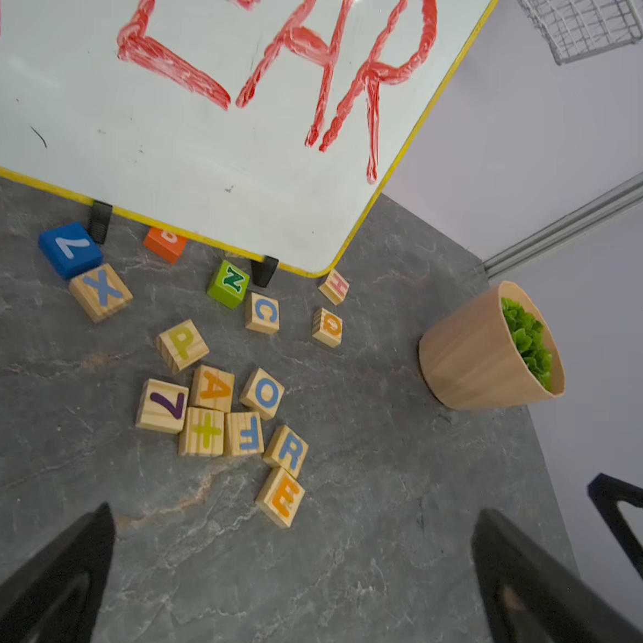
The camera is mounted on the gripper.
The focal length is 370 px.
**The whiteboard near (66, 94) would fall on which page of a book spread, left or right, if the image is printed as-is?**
left

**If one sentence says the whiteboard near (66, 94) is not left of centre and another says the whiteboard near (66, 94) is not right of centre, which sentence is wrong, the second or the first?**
the first

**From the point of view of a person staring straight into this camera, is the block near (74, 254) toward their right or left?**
right

